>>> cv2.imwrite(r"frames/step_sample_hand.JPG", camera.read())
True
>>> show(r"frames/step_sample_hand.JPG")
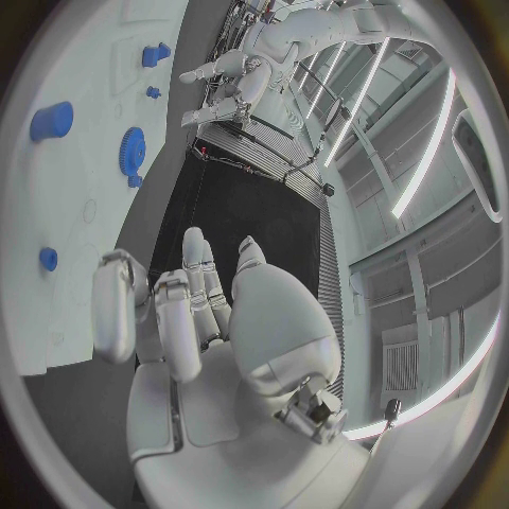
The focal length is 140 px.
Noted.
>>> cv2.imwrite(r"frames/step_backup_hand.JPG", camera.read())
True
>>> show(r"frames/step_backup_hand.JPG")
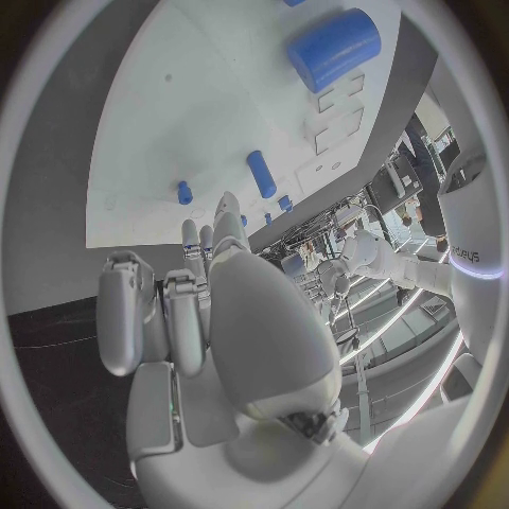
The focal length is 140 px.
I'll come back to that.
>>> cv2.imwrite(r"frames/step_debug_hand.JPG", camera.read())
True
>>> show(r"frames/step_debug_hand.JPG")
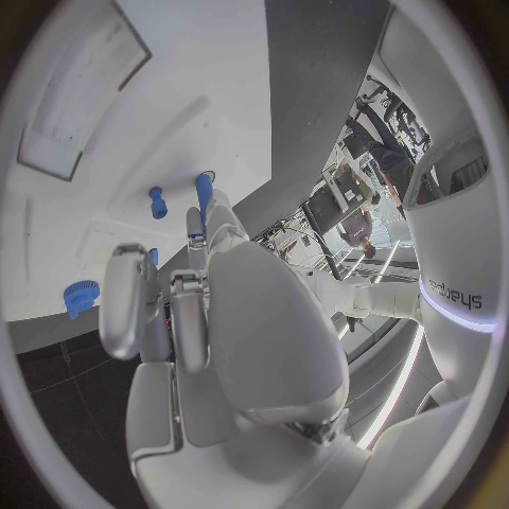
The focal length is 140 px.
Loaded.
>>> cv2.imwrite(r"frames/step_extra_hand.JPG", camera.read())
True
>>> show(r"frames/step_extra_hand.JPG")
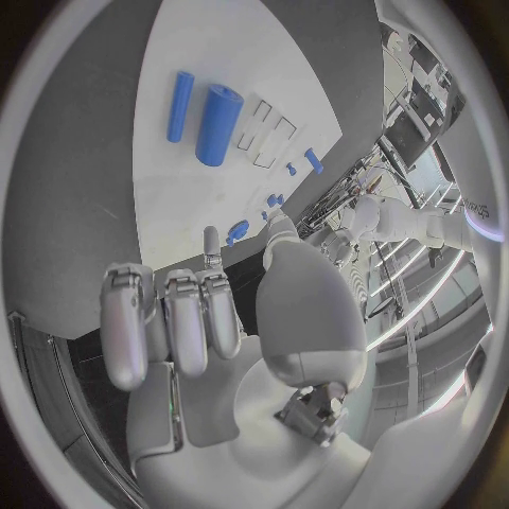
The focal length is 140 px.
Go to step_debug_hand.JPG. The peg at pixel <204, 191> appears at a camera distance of 119 mm.
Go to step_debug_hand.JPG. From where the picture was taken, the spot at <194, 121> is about 82 mm away.
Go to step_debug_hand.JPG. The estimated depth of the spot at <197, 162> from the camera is 116 mm.
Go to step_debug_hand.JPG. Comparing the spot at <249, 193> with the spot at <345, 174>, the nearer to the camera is the spot at <249, 193>.
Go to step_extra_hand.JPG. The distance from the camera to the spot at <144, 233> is 188 mm.
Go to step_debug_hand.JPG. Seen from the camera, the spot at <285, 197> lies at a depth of 375 mm.
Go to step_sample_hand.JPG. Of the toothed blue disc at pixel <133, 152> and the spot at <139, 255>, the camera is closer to the toothed blue disc at pixel <133, 152>.
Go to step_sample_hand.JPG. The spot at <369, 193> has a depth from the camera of 2046 mm.
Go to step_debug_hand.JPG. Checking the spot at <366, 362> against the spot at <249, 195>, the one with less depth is the spot at <249, 195>.
